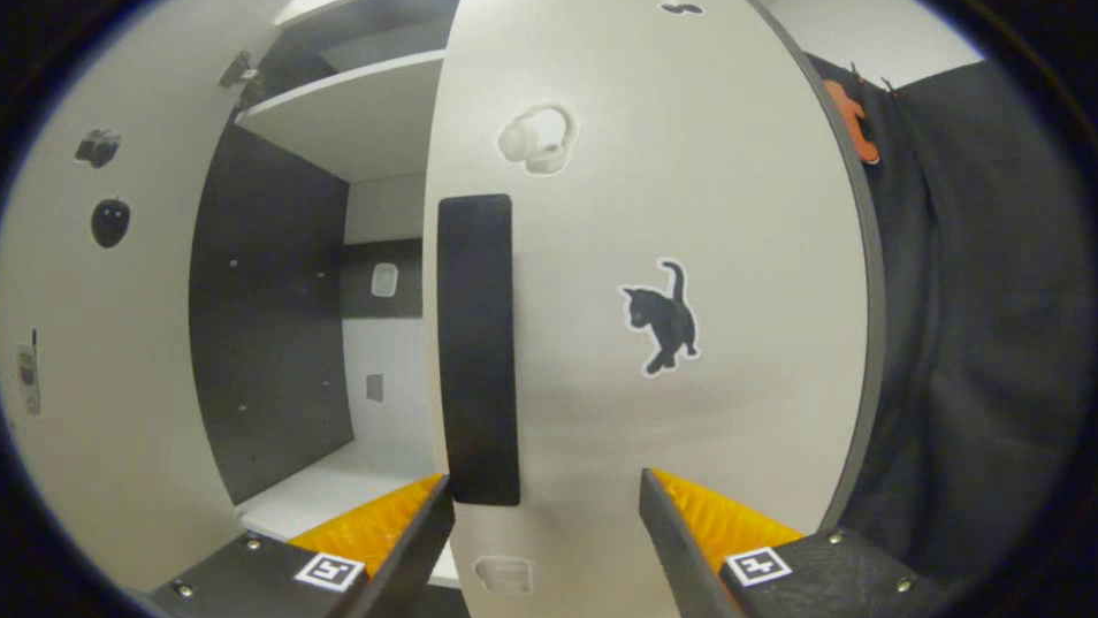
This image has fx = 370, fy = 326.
true width of the black handle:
0.028 m
estimated depth of the black handle:
0.132 m
measured depth of the low shelf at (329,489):
0.316 m
depth at the cat sticker:
0.164 m
